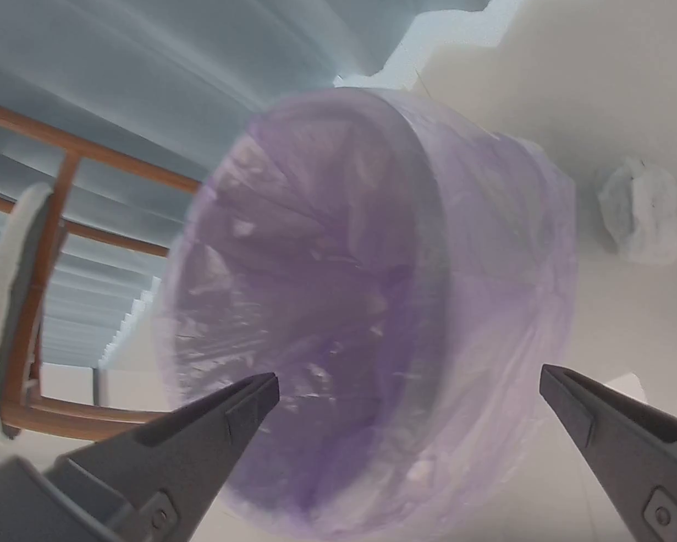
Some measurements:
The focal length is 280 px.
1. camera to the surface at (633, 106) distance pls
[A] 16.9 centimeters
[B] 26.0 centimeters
[A] 16.9 centimeters
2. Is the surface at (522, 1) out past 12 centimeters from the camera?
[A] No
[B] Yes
[B] Yes
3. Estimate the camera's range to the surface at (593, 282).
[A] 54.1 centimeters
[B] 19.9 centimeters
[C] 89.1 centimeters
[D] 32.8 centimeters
[B] 19.9 centimeters
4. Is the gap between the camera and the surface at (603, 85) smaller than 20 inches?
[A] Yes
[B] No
[A] Yes
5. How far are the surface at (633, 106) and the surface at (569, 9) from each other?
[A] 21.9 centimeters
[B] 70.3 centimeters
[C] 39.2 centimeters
[A] 21.9 centimeters
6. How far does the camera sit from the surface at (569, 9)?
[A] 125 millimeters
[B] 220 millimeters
[B] 220 millimeters
